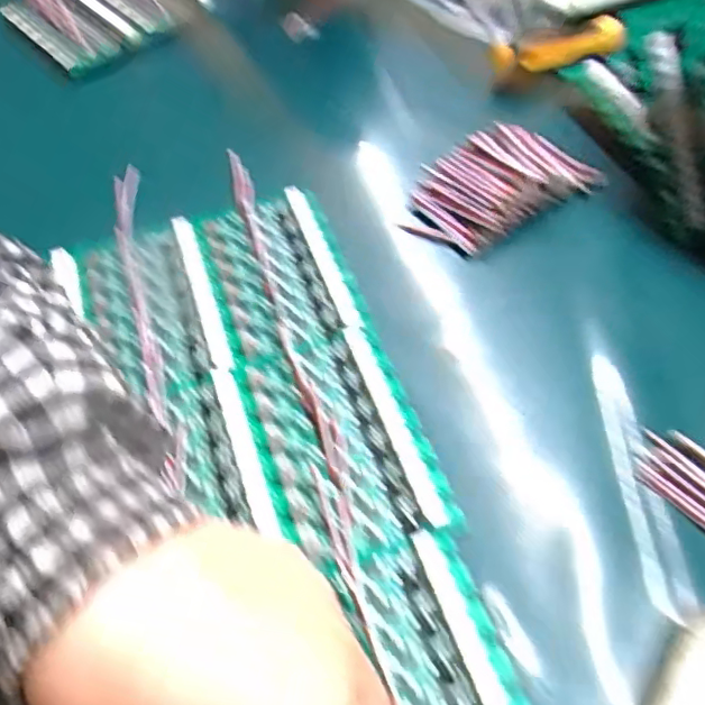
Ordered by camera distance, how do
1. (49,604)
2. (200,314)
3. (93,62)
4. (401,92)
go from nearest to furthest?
(49,604) → (200,314) → (93,62) → (401,92)

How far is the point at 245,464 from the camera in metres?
0.265

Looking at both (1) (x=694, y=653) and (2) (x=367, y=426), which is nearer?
(1) (x=694, y=653)

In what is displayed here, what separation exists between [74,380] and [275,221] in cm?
18.8

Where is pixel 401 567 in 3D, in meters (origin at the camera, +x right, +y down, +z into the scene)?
(0.019, 0.082, 0.239)

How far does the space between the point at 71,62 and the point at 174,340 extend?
0.242m

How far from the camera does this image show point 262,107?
657mm

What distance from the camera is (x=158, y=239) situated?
1.112 feet

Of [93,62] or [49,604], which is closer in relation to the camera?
[49,604]

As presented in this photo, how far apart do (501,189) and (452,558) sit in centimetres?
18.5

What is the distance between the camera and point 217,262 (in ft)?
1.072

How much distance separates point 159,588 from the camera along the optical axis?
0.155 m

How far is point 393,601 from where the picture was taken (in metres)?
0.234

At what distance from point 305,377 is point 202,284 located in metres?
0.078

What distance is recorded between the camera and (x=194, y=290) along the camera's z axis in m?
0.318

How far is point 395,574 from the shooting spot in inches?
9.39

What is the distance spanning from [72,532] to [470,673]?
0.142 m

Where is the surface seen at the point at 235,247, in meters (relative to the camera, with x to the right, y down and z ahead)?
(-0.062, -0.056, 0.335)

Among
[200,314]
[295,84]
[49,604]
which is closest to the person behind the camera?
[49,604]

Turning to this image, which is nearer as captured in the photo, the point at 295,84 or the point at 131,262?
the point at 131,262

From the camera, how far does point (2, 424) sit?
0.156 metres

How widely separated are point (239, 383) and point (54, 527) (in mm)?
138

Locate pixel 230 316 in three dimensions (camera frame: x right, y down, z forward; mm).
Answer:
(-60, -18, 308)
